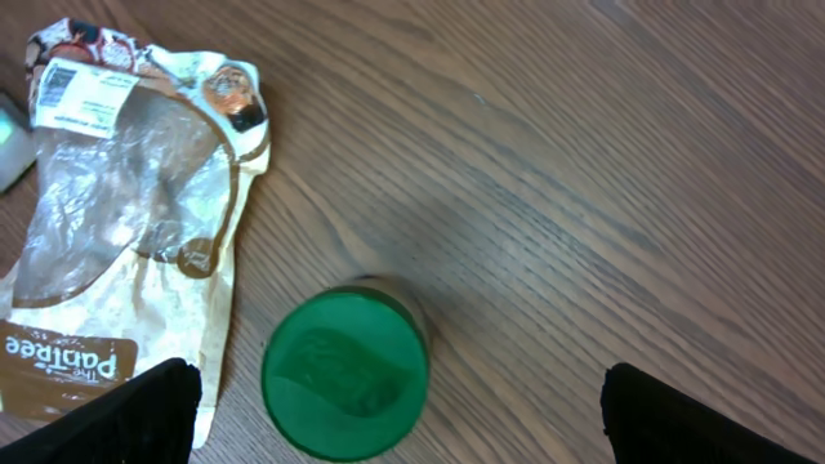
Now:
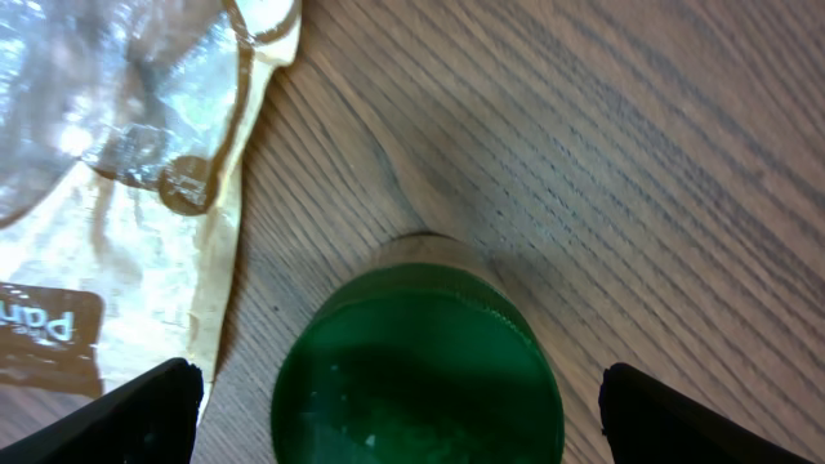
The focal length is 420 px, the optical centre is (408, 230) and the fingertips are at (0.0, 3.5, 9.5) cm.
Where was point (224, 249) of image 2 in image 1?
[223, 301]
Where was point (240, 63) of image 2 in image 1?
[231, 175]
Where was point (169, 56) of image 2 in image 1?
[184, 175]
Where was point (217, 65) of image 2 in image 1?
[216, 177]
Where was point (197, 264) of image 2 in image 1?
[205, 313]
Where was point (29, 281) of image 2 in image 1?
[88, 333]
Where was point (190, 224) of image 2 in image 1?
[199, 285]
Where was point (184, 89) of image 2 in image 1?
[195, 195]
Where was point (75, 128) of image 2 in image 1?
[123, 226]
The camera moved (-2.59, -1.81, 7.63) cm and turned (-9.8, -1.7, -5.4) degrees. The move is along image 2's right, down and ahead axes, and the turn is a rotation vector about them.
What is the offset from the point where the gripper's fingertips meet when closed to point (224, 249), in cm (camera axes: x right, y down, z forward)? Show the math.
Same point in image 1: (223, 301)
Lens distortion: small
Without the rotation = (223, 301) rotated by (9.8, 1.7, 5.4) degrees = (237, 212)
Disparity in y = 212 - 249 = -37 px
Pixels from centre = 212 - 230 = -18 px
Depth = (focal length × move down - pixels from centre × move ahead) / disparity = (420 × (-1.81) - (-18) × 7.63) / (-37) = (-760.2 - (-137.34)) / (-37) = -622.86 / (-37) = 16.8 cm
Right of the camera = (x - centre x) × depth / focal length = (224 - 408) × 16.8 / 420 = -7.4 cm
Down from the camera = (y - centre y) × depth / focal length = (249 - 230) × 16.8 / 420 = 0.8 cm
From the fingertips = (right, down, depth) - fingertips = (-7.4, 0.8, 16.8) - (0.0, 3.5, 9.5) = (-7.4, -2.7, 7.3) cm
Between the fingers? no
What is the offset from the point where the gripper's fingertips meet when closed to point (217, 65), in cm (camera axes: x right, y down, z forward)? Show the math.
Same point in image 1: (216, 177)
Lens distortion: small, but the parallax is too slight for a reliable depth
Depth by eye ≈ 15.4 cm
Right of the camera = (x - centre x) × depth / focal length = (217 - 408) × 15.4 / 420 = -7.0 cm
Down from the camera = (y - centre y) × depth / focal length = (65 - 230) × 15.4 / 420 = -6.0 cm
From the fingertips = (right, down, depth) - fingertips = (-7.0, -6.0, 15.4) - (0.0, 3.5, 9.5) = (-7.0, -9.5, 5.9) cm
Between the fingers? no
